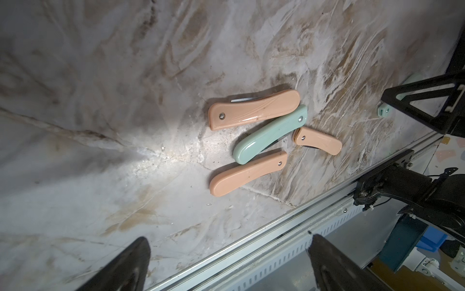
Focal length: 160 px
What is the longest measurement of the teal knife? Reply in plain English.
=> Estimated 9.7 cm.
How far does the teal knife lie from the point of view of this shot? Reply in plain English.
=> About 16.7 cm.
